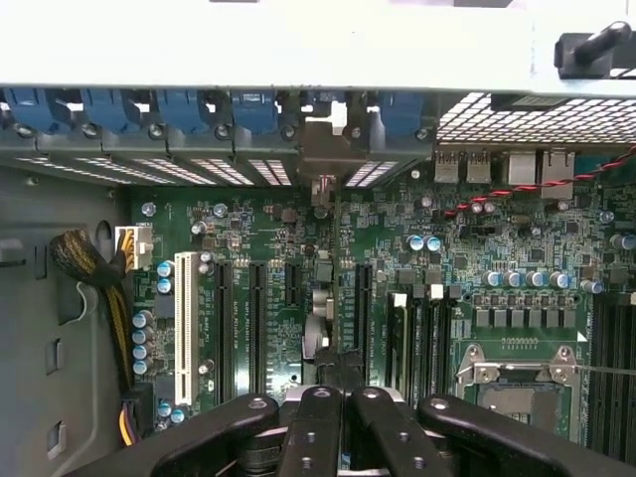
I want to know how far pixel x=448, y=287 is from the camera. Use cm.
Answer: ~21.3 centimetres
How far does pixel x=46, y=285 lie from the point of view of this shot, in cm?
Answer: ~16.5 centimetres
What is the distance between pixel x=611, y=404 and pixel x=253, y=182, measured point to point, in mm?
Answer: ~248 millimetres
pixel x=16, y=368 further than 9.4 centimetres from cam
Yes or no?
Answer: yes
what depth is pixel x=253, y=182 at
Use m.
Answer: ~0.203 metres
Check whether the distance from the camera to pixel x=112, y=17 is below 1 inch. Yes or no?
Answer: no
